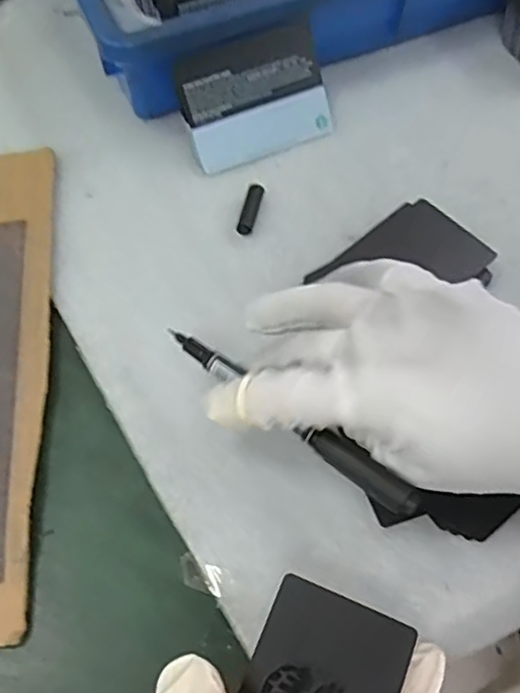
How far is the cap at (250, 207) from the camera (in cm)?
36.8
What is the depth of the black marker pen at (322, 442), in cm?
27.8
